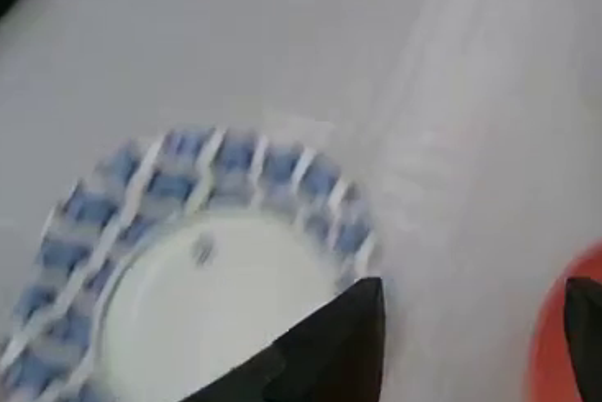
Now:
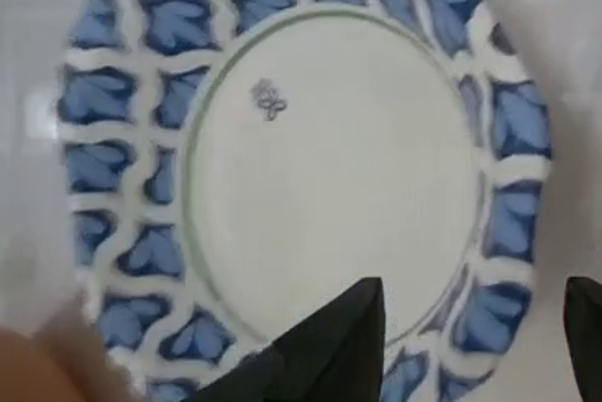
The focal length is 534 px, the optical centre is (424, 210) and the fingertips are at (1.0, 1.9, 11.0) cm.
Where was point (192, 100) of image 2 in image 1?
[148, 232]
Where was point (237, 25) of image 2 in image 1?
[204, 205]
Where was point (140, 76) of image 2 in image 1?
[126, 206]
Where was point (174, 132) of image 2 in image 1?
[125, 250]
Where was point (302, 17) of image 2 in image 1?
[248, 216]
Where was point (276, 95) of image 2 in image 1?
[208, 252]
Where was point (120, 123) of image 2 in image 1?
[97, 228]
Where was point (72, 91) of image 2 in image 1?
[78, 199]
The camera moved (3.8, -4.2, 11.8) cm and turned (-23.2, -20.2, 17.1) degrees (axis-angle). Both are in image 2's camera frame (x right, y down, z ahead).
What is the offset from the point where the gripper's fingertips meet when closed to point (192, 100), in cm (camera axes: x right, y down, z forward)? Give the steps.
In image 1: (148, 232)
Lens distortion: small
Corrected for the turn = (148, 232) rotated by (23.2, 20.2, -17.1) degrees = (336, 68)
Parallax in x = 336 - 192 = 144 px
Pixels from centre = 336 - 424 = -88 px
Depth = (focal length × move right - pixels from centre × move ahead) / parallax = (534 × 3.8 - (-88) × 11.8) / 144 = (2029.2 - (-1038.4)) / 144 = 3067.6 / 144 = 21.3 cm
Right of the camera = (x - centre x) × depth / focal length = (192 - 424) × 21.3 / 534 = -9.3 cm
Down from the camera = (y - centre y) × depth / focal length = (100 - 210) × 21.3 / 534 = -4.4 cm
Offset = (right, down, depth) - fingertips = (-9.3, -4.4, 21.3) - (1.0, 1.9, 11.0) = (-10.3, -6.3, 10.3) cm
Between the fingers? no
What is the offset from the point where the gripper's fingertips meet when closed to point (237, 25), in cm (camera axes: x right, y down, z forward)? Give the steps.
In image 1: (204, 205)
Lens distortion: small
Corrected for the turn = (204, 205) rotated by (23.2, 20.2, -17.1) degrees = (371, 25)
Parallax in x = 371 - 237 = 134 px
Pixels from centre = 371 - 424 = -53 px
Depth = (focal length × move right - pixels from centre × move ahead) / parallax = (534 × 3.8 - (-53) × 11.8) / 134 = (2029.2 - (-625.4)) / 134 = 2654.6 / 134 = 19.8 cm
Right of the camera ≈ -7.1 cm
Down from the camera ≈ -7.0 cm
Offset = (right, down, depth) - fingertips = (-7.1, -7.0, 19.8) - (1.0, 1.9, 11.0) = (-8.1, -8.9, 8.8) cm
Between the fingers? no
